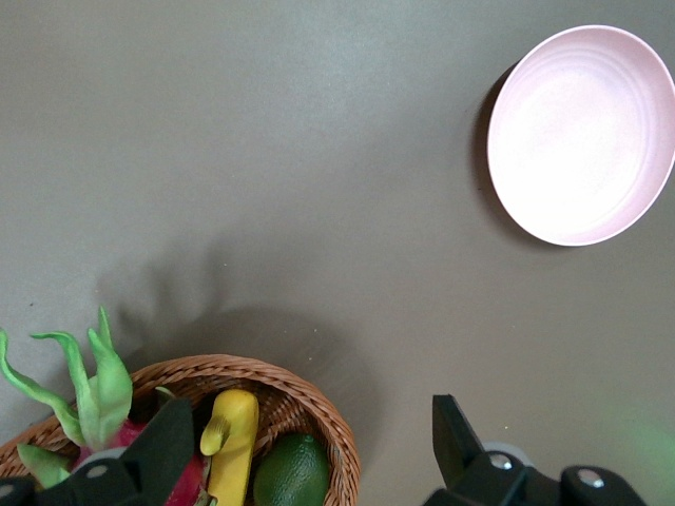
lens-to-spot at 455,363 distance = 42.3 centimeters.
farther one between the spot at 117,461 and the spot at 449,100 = The spot at 449,100.
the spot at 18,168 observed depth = 32.6 centimeters.
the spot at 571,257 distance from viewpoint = 42.2 centimeters.
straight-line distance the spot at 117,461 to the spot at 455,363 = 36.7 centimeters.
